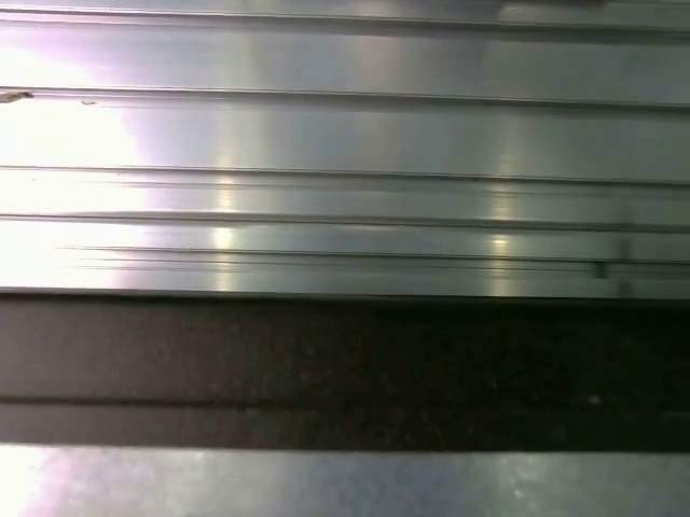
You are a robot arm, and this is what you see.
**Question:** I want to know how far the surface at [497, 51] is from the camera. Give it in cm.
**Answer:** Approximately 21.6 cm.

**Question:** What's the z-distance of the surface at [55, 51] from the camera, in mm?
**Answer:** Maybe 214 mm.

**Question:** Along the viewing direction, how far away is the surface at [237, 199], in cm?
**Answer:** Looks like 23.4 cm.

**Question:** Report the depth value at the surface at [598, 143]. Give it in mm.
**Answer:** Depth: 223 mm.

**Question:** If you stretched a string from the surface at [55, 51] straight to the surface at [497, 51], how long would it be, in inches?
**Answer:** 8.9 in or so.

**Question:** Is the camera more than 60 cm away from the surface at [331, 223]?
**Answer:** no

